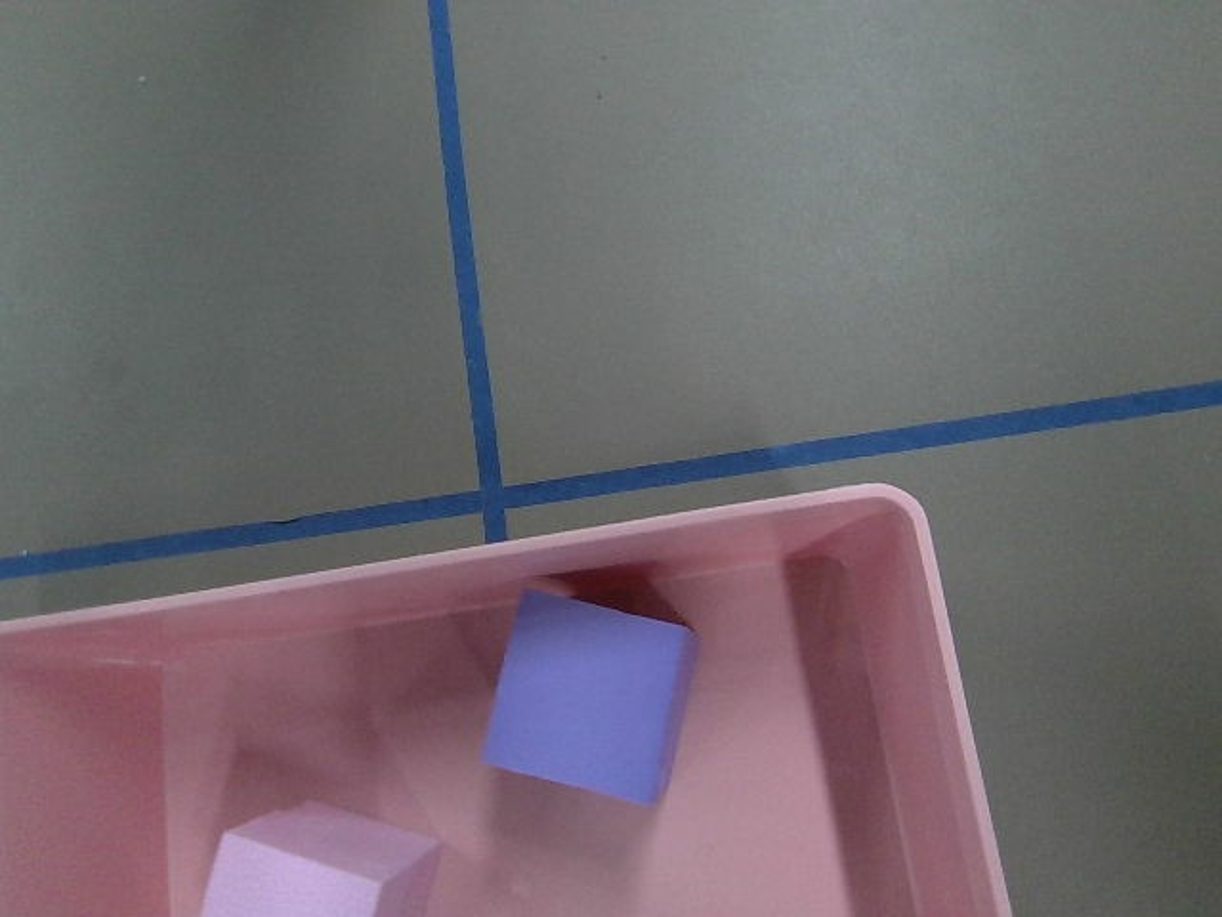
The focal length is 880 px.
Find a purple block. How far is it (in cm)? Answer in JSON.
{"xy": [592, 692], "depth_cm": 30.4}
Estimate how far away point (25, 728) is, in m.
0.318
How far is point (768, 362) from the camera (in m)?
0.389
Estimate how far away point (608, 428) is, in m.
0.392
